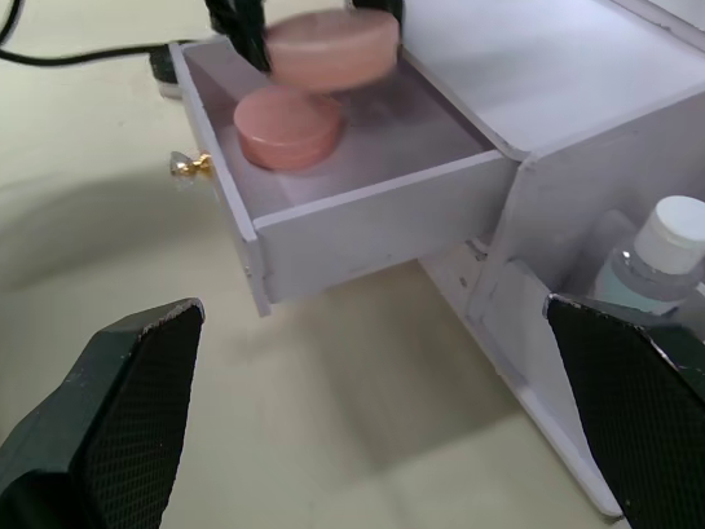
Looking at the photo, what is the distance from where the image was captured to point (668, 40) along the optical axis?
0.248m

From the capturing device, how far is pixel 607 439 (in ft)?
0.274

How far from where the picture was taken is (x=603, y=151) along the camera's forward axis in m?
0.206

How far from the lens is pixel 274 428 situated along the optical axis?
243 mm

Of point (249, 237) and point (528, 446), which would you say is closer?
point (249, 237)

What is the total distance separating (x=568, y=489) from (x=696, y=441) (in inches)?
7.60

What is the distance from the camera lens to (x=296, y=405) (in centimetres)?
25.2

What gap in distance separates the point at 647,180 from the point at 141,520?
0.249 m

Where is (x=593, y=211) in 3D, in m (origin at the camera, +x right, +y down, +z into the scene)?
(0.111, -0.024, 0.237)

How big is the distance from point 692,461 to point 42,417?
81 millimetres

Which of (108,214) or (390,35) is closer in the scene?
(390,35)

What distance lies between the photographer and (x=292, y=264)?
0.193 metres

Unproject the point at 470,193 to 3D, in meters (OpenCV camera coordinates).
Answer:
(0.048, -0.029, 0.207)

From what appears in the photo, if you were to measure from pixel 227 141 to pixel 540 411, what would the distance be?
204 mm

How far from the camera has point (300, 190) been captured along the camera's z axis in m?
0.240

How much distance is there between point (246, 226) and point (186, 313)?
0.290 ft

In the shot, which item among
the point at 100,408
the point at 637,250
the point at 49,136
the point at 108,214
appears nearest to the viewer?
the point at 100,408

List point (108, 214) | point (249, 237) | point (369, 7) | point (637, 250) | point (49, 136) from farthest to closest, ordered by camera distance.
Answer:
point (49, 136), point (108, 214), point (369, 7), point (637, 250), point (249, 237)

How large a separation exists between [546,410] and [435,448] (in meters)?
0.055

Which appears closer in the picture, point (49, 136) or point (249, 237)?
point (249, 237)

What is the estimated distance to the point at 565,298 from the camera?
0.096m

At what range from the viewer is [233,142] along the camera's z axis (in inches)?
10.23

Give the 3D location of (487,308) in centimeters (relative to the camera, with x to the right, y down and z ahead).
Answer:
(6.7, 2.2, 25.7)
